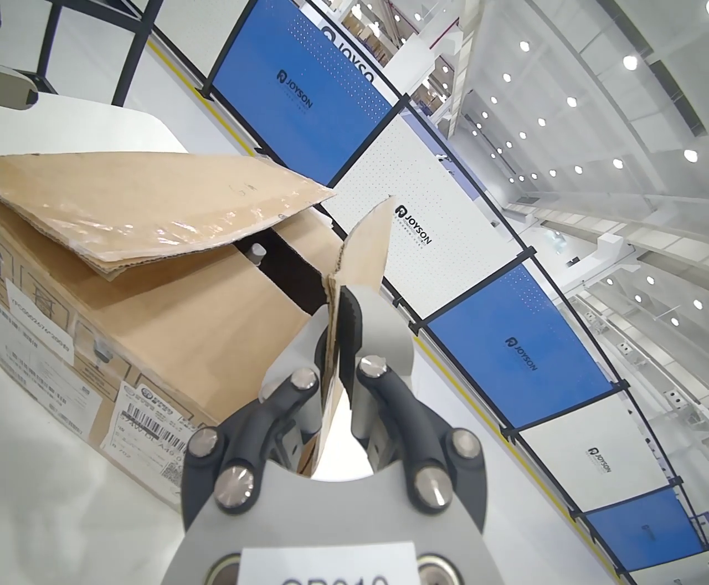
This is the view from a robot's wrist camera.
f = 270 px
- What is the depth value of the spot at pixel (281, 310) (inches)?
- approximately 7.2 inches
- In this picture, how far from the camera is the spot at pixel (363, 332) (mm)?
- approximately 101 millimetres
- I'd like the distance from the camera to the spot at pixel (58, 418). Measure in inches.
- approximately 8.0 inches
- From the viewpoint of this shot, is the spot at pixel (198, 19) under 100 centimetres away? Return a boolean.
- false
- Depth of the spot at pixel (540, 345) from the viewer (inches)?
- approximately 85.8 inches
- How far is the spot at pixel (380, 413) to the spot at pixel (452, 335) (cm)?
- approximately 259.4 centimetres
